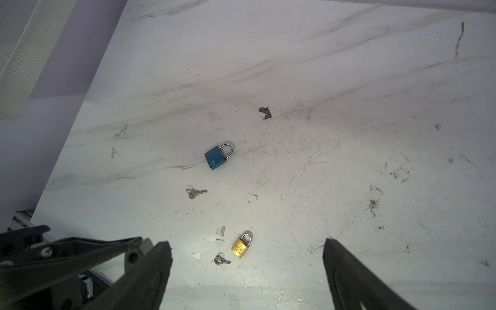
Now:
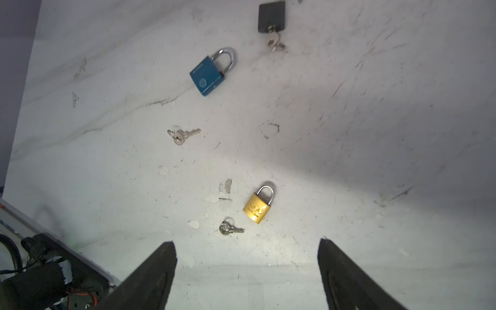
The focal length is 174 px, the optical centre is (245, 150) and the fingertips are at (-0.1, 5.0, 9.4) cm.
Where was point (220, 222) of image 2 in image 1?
[215, 255]
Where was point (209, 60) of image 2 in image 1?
[218, 148]
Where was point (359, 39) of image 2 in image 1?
[303, 153]
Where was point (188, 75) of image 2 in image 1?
[203, 154]
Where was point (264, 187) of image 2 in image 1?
[246, 234]
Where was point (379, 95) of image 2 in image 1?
[312, 187]
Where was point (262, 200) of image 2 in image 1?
[244, 243]
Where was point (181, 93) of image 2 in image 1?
[196, 164]
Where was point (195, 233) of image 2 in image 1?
[197, 262]
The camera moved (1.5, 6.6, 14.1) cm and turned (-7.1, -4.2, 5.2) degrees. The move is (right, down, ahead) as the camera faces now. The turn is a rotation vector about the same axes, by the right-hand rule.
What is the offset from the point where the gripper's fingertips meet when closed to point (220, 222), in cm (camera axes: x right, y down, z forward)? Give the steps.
In image 1: (215, 255)
Lens distortion: small
Without the rotation = (215, 255) rotated by (7.1, 4.2, -5.2) degrees = (237, 228)
Parallax in x = 237 − 220 = 17 px
Pixels from centre = 237 − 245 = -8 px
Depth = (focal length × move right − pixels from centre × move ahead) / parallax = (174 × 1.5 − (-8) × 14.1) / 17 = (261 − (-112.8)) / 17 = 373.8 / 17 = 22.0 cm
Right of the camera ≈ -3.2 cm
Down from the camera ≈ 8.6 cm
From the fingertips = (right, down, depth) − fingertips = (-3.2, 8.6, 22.0) − (-0.1, 5.0, 9.4) = (-3.1, 3.6, 12.6) cm
Would closing now pinch that exact spot? no
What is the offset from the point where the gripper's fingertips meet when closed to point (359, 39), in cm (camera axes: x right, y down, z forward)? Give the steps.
In image 1: (303, 153)
Lens distortion: small, but non-square pixels can throw off triangulation
Depth by eye ≈ 18.9 cm
Right of the camera ≈ 12.4 cm
Down from the camera ≈ -11.2 cm
From the fingertips = (right, down, depth) − fingertips = (12.4, -11.2, 18.9) − (-0.1, 5.0, 9.4) = (12.5, -16.2, 9.5) cm
Would closing now pinch that exact spot? no
